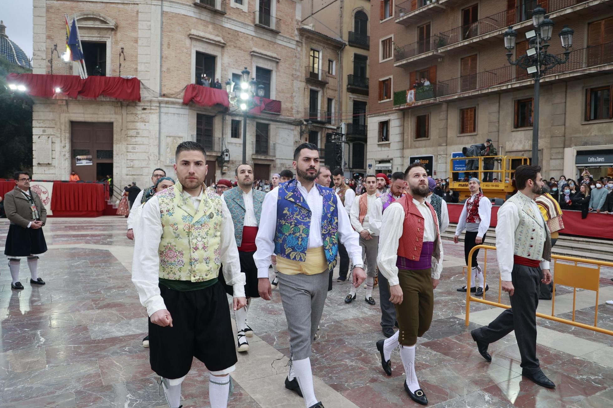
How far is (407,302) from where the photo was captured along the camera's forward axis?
11.8 ft

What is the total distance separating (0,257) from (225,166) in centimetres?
1871

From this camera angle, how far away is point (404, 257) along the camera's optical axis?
12.2 feet

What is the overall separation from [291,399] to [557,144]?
21613 mm

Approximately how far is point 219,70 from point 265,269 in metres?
26.4

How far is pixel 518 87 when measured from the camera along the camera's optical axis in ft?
70.0

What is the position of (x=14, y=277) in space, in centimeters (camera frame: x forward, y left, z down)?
(715, 498, 125)

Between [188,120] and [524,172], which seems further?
[188,120]

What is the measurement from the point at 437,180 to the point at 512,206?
18.9 m

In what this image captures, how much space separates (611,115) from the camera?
61.5 ft

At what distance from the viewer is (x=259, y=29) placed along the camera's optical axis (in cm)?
2950

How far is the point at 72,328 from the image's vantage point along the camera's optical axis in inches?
204

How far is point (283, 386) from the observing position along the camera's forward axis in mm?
3746

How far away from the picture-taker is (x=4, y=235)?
13134 millimetres

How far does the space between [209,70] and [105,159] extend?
28.5 ft

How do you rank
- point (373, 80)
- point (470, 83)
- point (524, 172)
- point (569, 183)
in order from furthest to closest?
point (373, 80) > point (470, 83) > point (569, 183) > point (524, 172)

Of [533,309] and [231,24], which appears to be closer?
[533,309]

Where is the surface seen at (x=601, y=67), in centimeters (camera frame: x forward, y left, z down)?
(1831, -1302, -603)

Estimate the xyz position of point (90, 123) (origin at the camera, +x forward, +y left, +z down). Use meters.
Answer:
(24.82, 12.80, -4.79)

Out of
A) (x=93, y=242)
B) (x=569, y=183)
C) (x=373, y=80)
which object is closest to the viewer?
(x=93, y=242)

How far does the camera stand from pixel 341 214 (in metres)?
3.74

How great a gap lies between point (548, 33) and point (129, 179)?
2197 centimetres
